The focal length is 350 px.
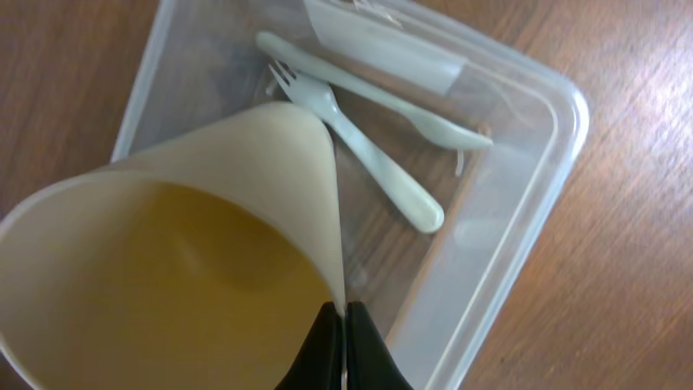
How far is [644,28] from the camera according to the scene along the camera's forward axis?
0.214 meters

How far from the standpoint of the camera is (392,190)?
0.786 ft

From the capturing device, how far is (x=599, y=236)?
0.764 feet

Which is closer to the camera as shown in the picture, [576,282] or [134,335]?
[134,335]

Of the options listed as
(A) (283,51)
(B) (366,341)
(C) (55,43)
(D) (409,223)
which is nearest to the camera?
(B) (366,341)

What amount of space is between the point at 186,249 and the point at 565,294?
0.242 meters

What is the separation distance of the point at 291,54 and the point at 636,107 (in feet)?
0.727

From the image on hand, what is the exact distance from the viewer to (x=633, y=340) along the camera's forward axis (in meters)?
0.238

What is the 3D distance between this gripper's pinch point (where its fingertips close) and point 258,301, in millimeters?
70

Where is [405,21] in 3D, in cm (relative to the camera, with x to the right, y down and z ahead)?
(2.4, -7.1, 14.3)

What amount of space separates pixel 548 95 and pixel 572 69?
0.112 m

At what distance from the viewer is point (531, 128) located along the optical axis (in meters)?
0.230

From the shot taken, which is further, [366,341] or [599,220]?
[599,220]

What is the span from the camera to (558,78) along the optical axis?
0.736ft

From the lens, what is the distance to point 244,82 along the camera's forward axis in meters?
0.252

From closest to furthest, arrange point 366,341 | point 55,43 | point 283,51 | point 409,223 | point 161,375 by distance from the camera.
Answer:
point 366,341
point 161,375
point 283,51
point 409,223
point 55,43

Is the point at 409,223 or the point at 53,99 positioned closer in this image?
the point at 409,223

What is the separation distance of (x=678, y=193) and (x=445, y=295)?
0.162m

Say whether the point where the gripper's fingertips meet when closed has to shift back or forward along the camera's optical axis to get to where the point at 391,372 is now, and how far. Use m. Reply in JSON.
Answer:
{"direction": "back", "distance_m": 0.036}

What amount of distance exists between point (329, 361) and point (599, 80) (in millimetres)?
249

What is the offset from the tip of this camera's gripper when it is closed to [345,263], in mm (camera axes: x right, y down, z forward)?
(0, 16, 164)

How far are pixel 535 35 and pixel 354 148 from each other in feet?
0.448

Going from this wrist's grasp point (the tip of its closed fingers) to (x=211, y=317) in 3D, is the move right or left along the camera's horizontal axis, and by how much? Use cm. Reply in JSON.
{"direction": "left", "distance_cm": 5.4}

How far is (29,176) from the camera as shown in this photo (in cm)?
28.7

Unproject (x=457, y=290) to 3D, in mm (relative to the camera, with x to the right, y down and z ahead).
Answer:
(79, 68, 250)

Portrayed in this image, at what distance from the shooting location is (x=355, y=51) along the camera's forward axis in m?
0.205

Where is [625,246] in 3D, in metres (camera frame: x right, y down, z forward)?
(0.185, 0.034, 0.231)
